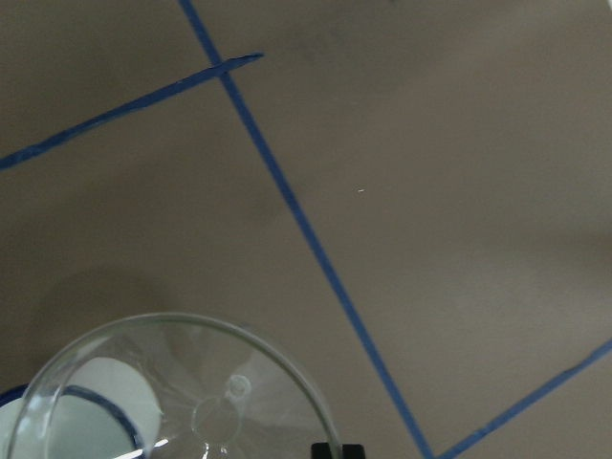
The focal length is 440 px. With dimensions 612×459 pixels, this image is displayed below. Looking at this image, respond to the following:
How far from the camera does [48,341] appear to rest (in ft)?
1.140

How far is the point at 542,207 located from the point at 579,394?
0.199 meters

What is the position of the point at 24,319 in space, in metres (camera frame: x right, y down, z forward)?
(-0.219, 0.068, 0.344)

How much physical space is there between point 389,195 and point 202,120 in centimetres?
18.2

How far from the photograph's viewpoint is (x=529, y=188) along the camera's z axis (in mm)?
457

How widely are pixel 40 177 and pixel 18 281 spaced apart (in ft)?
0.271

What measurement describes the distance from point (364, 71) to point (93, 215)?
271mm

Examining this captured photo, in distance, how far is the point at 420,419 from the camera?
0.419 metres

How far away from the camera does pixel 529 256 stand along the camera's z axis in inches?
17.90

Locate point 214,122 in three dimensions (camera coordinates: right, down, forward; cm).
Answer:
(-7.9, -9.4, 38.1)

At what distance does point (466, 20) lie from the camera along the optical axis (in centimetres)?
44.3

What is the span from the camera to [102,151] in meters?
0.360

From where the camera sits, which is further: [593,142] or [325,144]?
[593,142]

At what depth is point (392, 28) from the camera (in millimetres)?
424

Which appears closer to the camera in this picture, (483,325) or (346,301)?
(346,301)

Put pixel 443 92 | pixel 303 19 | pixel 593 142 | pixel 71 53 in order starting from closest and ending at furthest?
1. pixel 71 53
2. pixel 303 19
3. pixel 443 92
4. pixel 593 142

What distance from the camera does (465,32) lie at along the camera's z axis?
1.451 feet

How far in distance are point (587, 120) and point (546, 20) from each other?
0.377 ft

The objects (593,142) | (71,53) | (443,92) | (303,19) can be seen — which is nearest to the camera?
(71,53)

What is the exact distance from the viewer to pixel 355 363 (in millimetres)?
406

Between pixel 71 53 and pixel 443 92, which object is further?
pixel 443 92

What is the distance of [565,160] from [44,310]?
1.678 feet

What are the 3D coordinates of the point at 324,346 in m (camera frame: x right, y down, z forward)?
(0.016, 0.103, 0.400)
